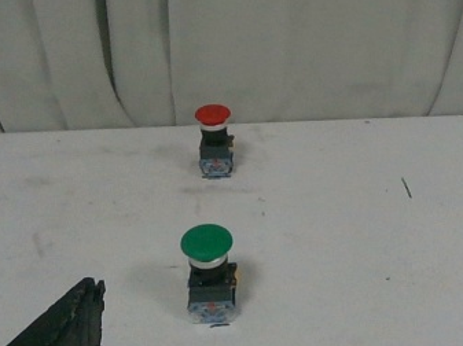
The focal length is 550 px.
1. Quick one: lateral offset from the jaws to the green button at (209, 268)? I need it in centimeters. Use signs: + is right.
-4.5
2. How far does the TCP still need to travel forward to reach the level of the green button at (209, 268)? I need it in centimeters.
23.0
